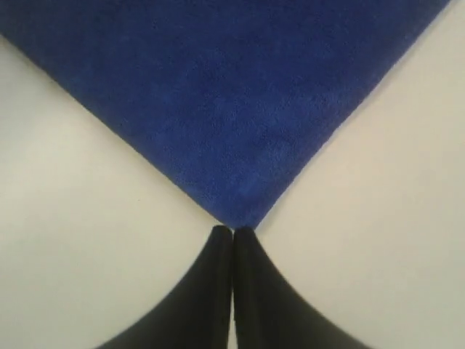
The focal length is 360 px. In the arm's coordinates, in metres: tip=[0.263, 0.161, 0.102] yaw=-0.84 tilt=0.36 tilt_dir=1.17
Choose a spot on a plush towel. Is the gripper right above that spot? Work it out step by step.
Plush towel: pixel (227, 91)
Going straight down, the gripper lands at: (253, 206)
Offset right in the image ≈ -0.018 m
Offset up in the image ≈ 0.070 m
Image right, in the arm's axes = (cos(yaw), sin(yaw)) = (cos(-0.84), sin(-0.84)) = (0.667, -0.745)
Image up, in the arm's axes = (-sin(yaw), cos(yaw)) = (0.745, 0.667)
Move = offset right × image right + offset up × image up = -0.018 × (0.667, -0.745) + 0.070 × (0.745, 0.667) = (0.040, 0.060) m
New position = tip + move = (0.263, 0.161) + (0.040, 0.060) = (0.303, 0.221) m
Length of the move = √(0.040² + 0.060²) = 0.072 m
Lined up (within 0.02 m)? 0.072 ≥ 0.02, so no
